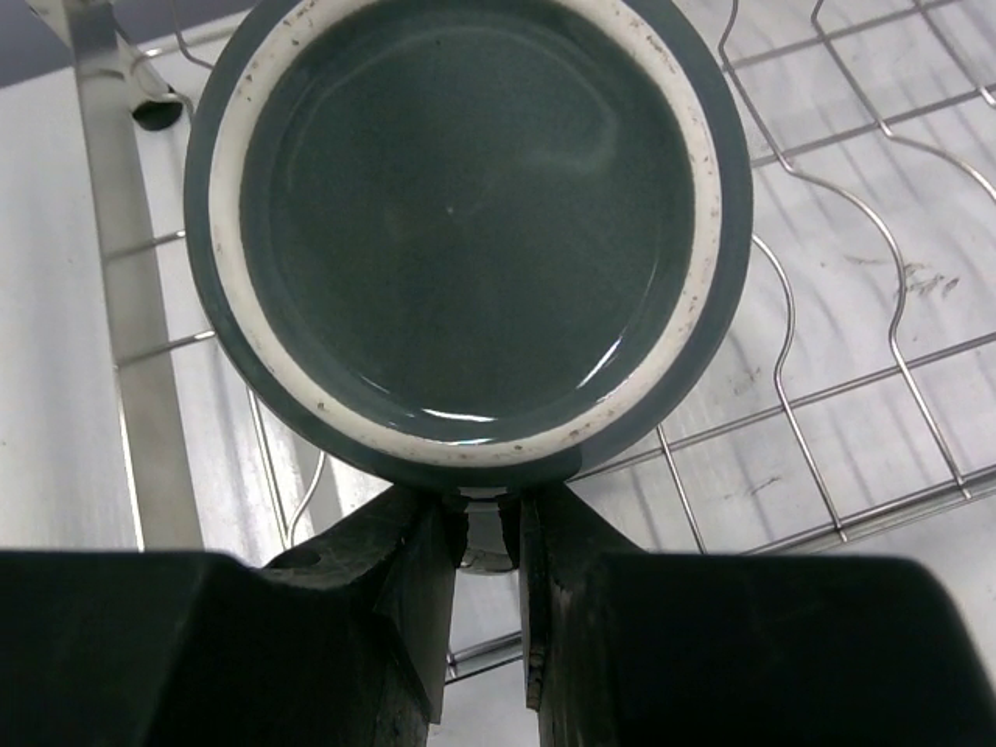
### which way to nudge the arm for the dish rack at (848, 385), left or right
right

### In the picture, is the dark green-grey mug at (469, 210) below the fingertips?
no

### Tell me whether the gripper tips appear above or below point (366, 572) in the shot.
above

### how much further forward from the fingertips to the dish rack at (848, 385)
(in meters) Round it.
0.06 meters

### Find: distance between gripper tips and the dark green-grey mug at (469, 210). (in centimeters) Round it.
7 centimeters

